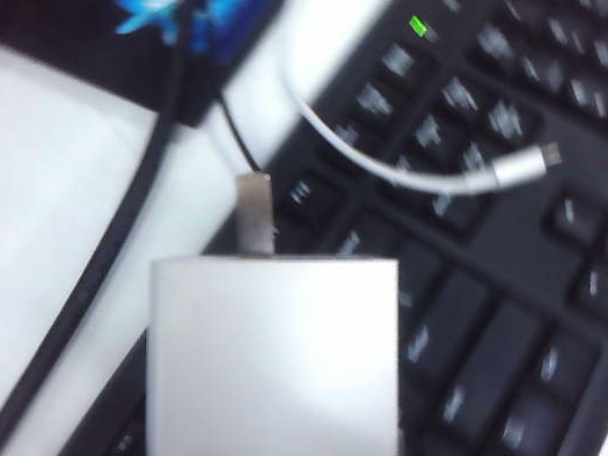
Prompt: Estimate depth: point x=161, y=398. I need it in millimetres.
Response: 93 millimetres

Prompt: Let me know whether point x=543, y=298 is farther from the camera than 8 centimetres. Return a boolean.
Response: True

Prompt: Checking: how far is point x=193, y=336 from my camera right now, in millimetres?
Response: 93 millimetres

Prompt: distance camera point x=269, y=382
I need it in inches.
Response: 3.7 inches

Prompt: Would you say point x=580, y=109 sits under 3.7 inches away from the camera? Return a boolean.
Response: False

